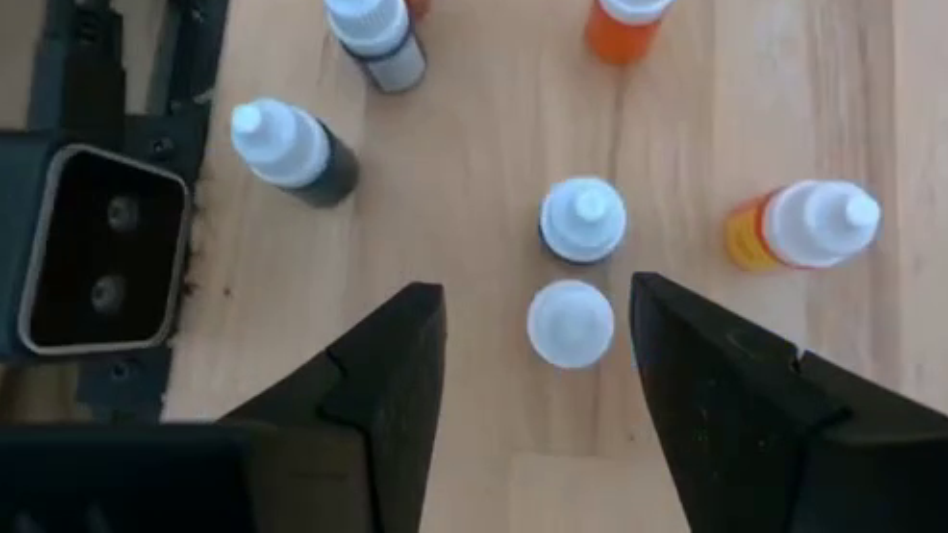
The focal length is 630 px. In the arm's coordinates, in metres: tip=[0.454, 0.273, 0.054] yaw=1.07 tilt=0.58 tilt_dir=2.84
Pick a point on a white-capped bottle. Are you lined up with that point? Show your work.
White-capped bottle: pixel (568, 324)
Where the gripper would land: (541, 298)
Error right in the picture ≈ 0.005 m
Error up in the picture ≈ -0.005 m
Picture right, in the arm's axes = (cos(yaw), sin(yaw)) = (cos(1.07), sin(1.07)) = (0.480, 0.877)
Picture up, in the arm's axes = (-sin(yaw), cos(yaw)) = (-0.877, 0.480)
Move = error right × picture right + error up × picture up = 0.005 × (0.480, 0.877) + (-0.005) × (-0.877, 0.480) = (0.007, 0.002) m
New position = tip + move = (0.454, 0.273) + (0.007, 0.002) = (0.461, 0.275) m
Length of the move = √(0.007² + 0.002²) = 0.007 m
Lined up (within 0.02 m)? 0.007 < 0.02, so yes
